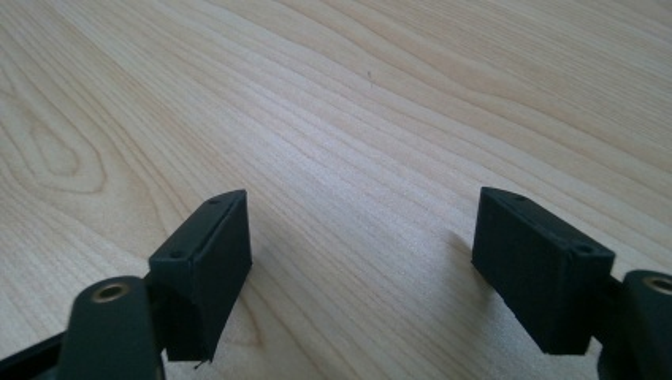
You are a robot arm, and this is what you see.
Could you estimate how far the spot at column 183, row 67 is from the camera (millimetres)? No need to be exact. 146 mm
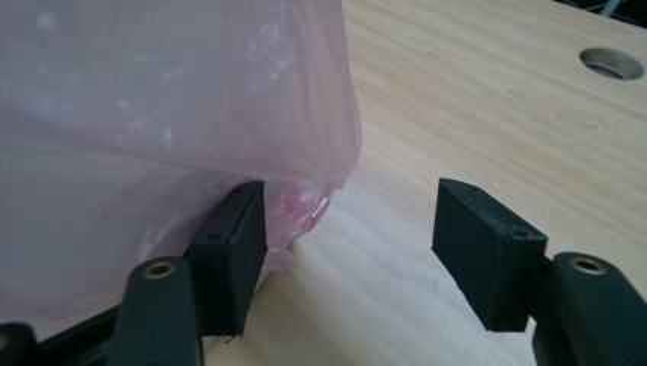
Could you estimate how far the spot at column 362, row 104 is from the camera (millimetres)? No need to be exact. 250 mm
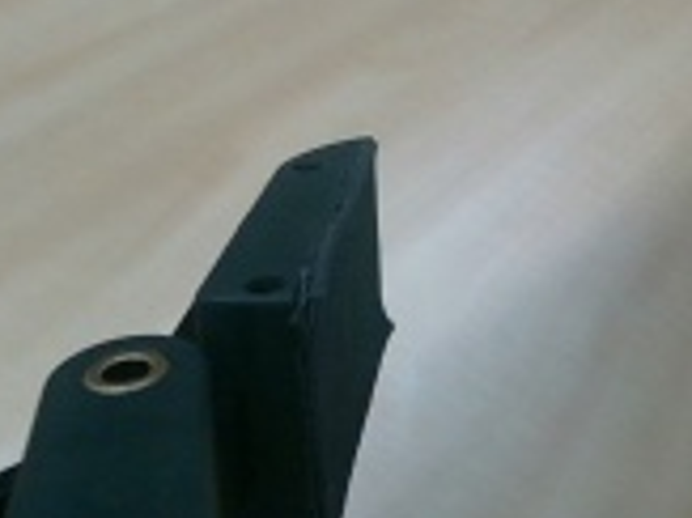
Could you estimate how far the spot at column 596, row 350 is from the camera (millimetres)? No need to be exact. 185 mm
